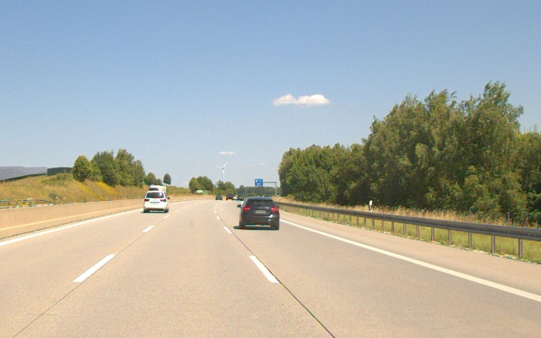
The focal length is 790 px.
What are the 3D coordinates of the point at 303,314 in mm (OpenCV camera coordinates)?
(415, 1781, 10072)

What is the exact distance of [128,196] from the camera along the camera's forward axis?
76081 mm

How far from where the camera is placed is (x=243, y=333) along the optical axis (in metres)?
8.61

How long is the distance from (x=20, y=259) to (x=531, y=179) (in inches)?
2271

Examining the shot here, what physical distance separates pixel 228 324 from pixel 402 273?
23.3 ft

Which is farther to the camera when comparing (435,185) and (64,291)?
(435,185)

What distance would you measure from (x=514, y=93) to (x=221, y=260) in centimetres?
5273

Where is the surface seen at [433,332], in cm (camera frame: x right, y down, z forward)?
(182, 176, 895)

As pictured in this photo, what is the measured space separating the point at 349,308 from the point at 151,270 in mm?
5848

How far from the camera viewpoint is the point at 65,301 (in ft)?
35.3

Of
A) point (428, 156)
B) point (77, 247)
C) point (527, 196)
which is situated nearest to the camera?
point (77, 247)

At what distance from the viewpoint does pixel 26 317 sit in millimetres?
9313

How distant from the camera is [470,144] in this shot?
68.3 meters

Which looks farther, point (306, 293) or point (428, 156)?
point (428, 156)

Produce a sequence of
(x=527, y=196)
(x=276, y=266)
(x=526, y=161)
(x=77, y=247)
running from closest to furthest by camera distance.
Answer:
1. (x=276, y=266)
2. (x=77, y=247)
3. (x=527, y=196)
4. (x=526, y=161)

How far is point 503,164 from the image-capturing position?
6661cm

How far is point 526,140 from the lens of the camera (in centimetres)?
6760

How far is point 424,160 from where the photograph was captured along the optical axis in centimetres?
7760

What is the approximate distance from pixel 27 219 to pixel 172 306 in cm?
1992

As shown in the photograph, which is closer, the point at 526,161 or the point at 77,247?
the point at 77,247

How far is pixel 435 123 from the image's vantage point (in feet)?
265

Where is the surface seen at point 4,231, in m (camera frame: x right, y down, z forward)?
(-8.69, 1.94, 25.10)

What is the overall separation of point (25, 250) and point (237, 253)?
18.1ft
